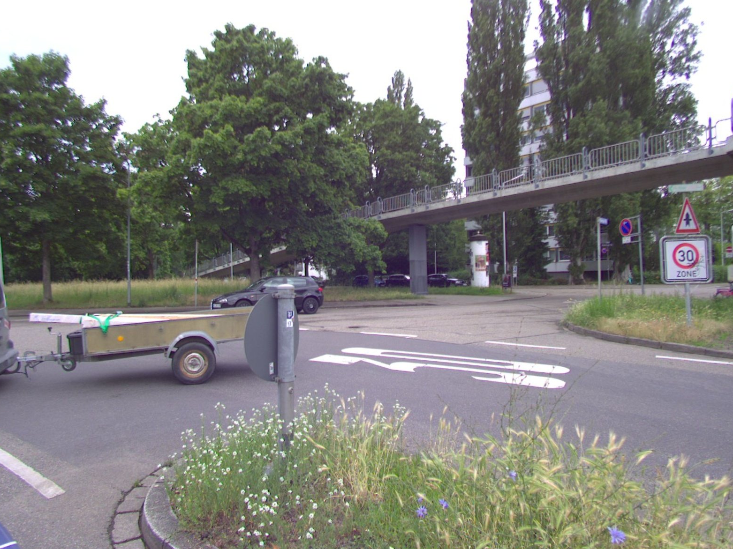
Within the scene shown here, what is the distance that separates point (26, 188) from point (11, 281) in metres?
19.8

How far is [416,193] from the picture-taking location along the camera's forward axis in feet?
112

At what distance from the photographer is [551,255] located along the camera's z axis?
58262mm

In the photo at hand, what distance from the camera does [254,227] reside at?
2206cm

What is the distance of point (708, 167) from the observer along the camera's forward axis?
61.6 feet

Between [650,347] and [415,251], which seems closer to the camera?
[650,347]

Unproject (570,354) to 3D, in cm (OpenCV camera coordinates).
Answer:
(351, 135, 829)

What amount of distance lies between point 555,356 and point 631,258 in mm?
44134

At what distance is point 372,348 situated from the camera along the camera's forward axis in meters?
8.94

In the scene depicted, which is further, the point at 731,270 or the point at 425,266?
the point at 425,266

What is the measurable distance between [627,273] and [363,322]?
41.3m

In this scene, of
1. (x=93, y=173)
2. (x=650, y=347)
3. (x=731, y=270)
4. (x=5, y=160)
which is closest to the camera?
(x=650, y=347)

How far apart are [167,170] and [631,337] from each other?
1678cm

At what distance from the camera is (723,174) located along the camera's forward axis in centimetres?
1928

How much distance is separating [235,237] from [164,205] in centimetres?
412

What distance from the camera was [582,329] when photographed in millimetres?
12028

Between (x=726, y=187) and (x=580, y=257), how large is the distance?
46.0 meters

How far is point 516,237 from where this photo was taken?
47378 mm

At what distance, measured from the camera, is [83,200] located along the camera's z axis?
21.7 meters

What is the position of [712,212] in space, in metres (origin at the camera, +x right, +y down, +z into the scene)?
(50.02, -8.68, 70.79)

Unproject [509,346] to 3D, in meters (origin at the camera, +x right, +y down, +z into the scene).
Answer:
(2.72, 1.35, 9.17)

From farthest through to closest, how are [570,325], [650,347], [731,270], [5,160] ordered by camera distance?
[5,160]
[570,325]
[731,270]
[650,347]

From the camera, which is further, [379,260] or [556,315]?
[379,260]
